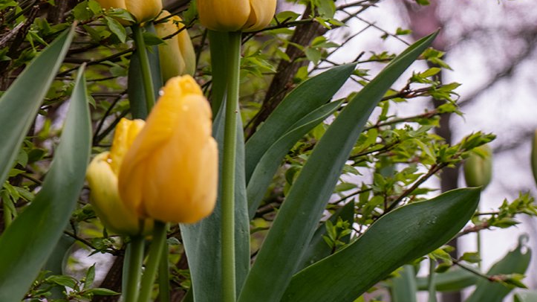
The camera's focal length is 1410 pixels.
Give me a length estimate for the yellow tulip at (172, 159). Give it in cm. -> I make the yellow tulip at (172, 159) about 6.7 cm.
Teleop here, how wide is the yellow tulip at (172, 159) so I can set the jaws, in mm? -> Approximately 40 mm.
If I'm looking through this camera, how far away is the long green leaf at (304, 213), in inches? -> Roughly 31.3 in from the viewpoint.
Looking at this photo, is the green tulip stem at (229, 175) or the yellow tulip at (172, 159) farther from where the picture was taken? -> Probably the green tulip stem.
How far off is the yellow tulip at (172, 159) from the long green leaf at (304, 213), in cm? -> Somewhere around 17.0 cm.
